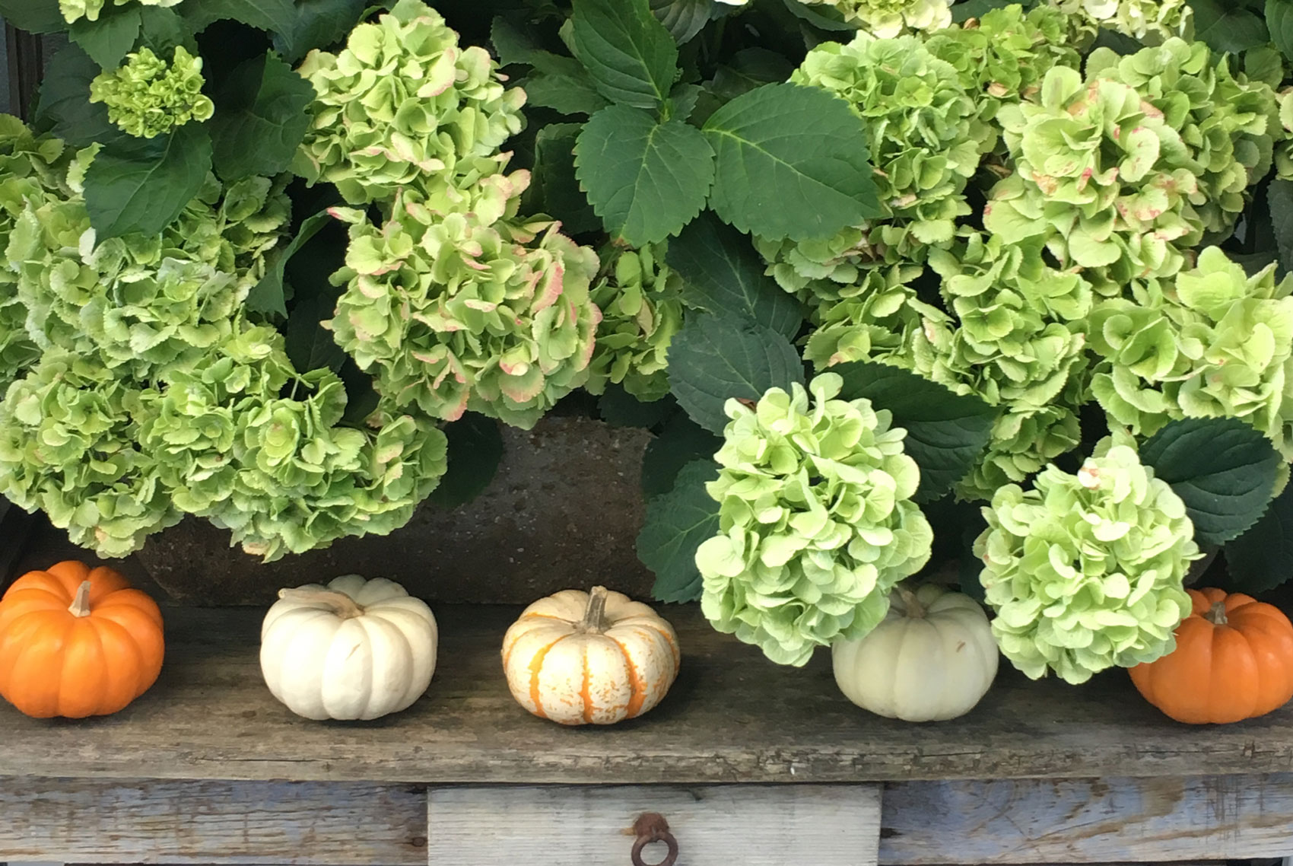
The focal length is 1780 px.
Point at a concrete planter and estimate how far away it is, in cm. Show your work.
Position in the image: (467, 545)
Opposite edges: (160, 584), (642, 502)
Span in pixels = √((642 − 160)² + (584 − 502)²) = 489 px
Actual span ≈ 27.3 cm
Distance from the camera = focal length × actual span ÷ span in pixels = 1780 × 27.3 ÷ 489 = 99.4 cm
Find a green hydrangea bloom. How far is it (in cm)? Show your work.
Position in the image: (284, 452)
Opposite edges: (145, 402), (430, 491)
Span in pixels = √((430 − 145)² + (491 − 402)²) = 299 px
Actual span ≈ 14.3 cm
Distance from the camera = focal length × actual span ÷ span in pixels = 1780 × 14.3 ÷ 299 = 85.1 cm
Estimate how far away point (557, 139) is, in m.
0.88
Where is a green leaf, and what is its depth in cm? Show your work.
Position in the image: (790, 163)
Opposite edges: (706, 122), (879, 211)
Span in pixels = √((879 − 706)² + (211 − 122)²) = 195 px
Actual span ≈ 9.1 cm
Distance from the camera = focal length × actual span ÷ span in pixels = 1780 × 9.1 ÷ 195 = 83.1 cm
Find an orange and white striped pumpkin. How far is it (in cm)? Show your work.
Position in the image: (590, 657)
Opposite edges: (503, 657), (681, 657)
Span in pixels = 681 − 503 = 178 px
Actual span ≈ 8.7 cm
Distance from the camera = focal length × actual span ÷ span in pixels = 1780 × 8.7 ÷ 178 = 87.0 cm
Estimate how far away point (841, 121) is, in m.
0.83
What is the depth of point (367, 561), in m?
1.00
